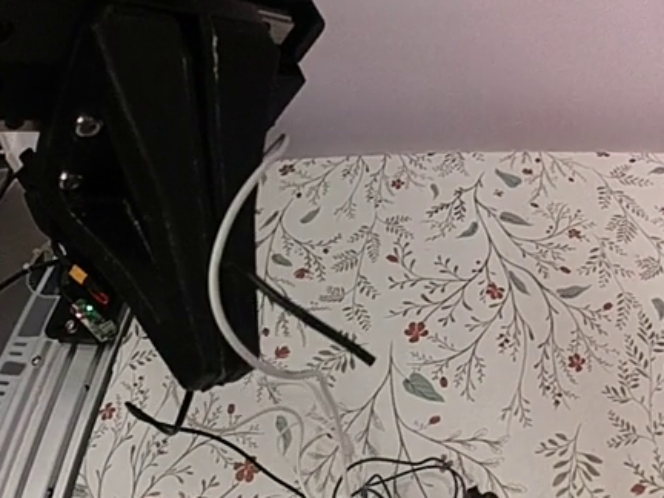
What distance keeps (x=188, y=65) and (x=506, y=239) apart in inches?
15.73

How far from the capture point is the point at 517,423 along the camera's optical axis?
332 mm

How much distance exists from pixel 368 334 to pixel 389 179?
0.628 ft

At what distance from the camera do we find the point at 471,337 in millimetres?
388

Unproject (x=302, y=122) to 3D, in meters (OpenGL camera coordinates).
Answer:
(-0.036, 0.154, -0.623)

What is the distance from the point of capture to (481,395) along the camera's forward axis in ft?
1.16

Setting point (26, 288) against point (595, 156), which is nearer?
point (26, 288)

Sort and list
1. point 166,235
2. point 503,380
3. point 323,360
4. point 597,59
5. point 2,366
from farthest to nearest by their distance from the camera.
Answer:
point 597,59 > point 2,366 > point 323,360 > point 503,380 > point 166,235

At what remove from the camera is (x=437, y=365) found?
375 millimetres

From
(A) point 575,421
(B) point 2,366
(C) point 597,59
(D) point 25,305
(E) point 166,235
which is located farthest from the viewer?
(C) point 597,59

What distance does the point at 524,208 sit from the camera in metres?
0.48

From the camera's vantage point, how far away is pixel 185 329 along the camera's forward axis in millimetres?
100

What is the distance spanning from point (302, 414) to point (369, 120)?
373 millimetres

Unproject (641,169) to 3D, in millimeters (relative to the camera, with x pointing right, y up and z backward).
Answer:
(336, 87, -498)

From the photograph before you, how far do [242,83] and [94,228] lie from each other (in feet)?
0.17

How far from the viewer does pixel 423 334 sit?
1.300ft

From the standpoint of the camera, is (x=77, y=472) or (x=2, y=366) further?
(x=2, y=366)

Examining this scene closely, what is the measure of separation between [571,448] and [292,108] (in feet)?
1.55

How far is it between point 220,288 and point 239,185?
0.02 meters

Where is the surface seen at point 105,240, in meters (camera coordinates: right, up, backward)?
(-0.055, 0.002, -0.120)

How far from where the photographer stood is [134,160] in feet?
0.32

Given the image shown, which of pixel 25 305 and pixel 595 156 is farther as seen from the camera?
pixel 595 156

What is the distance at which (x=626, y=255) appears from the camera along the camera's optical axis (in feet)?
1.38
